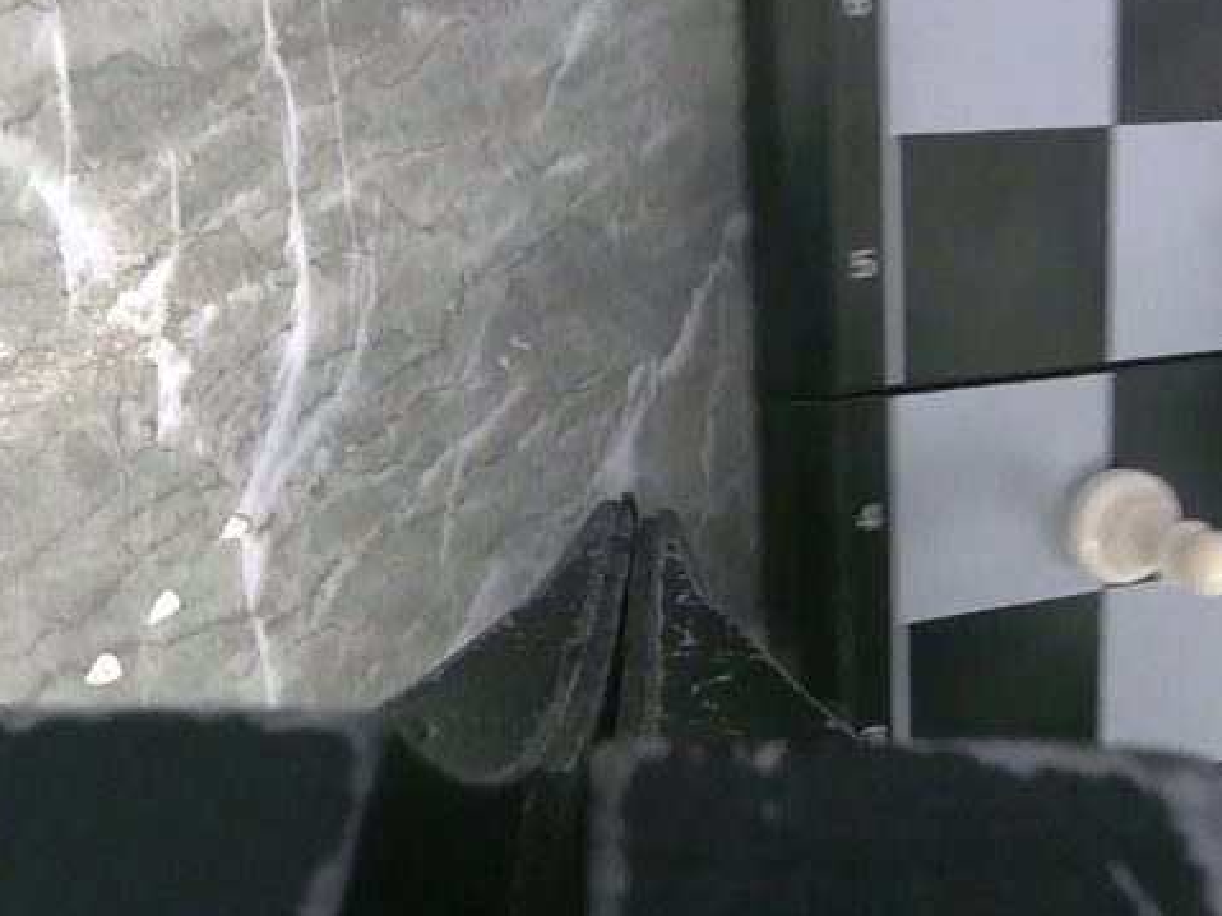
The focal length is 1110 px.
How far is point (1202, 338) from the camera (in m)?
0.151
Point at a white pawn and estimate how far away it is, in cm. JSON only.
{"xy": [1136, 542], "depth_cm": 14.7}
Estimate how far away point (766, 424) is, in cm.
15.3
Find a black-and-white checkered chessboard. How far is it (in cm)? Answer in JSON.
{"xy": [1128, 6], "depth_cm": 14.1}
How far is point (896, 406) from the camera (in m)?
0.141
